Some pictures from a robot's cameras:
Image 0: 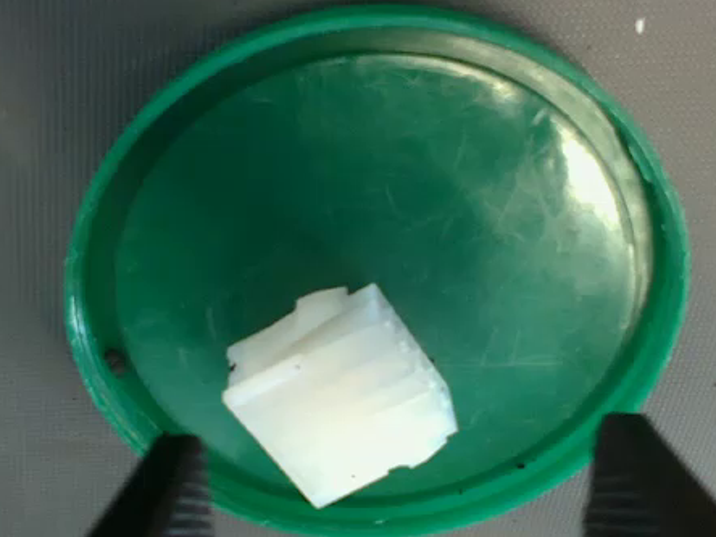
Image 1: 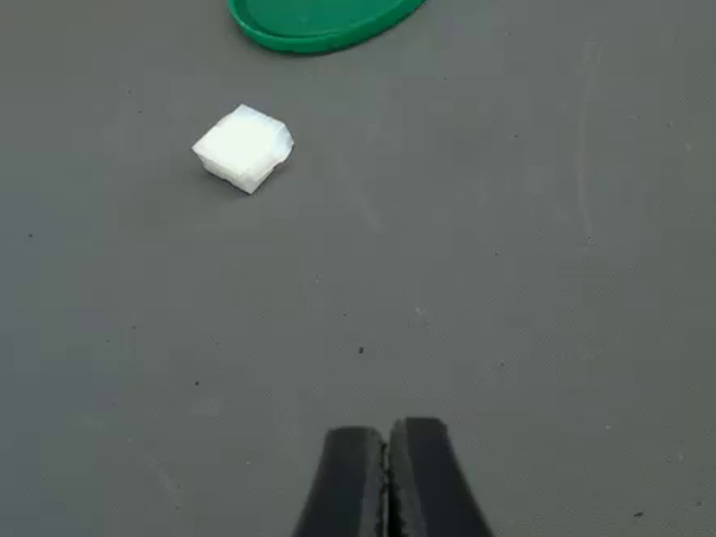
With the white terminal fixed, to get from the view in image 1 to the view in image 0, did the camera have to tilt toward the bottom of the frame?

no

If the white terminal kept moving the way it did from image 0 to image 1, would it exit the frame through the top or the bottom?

the top

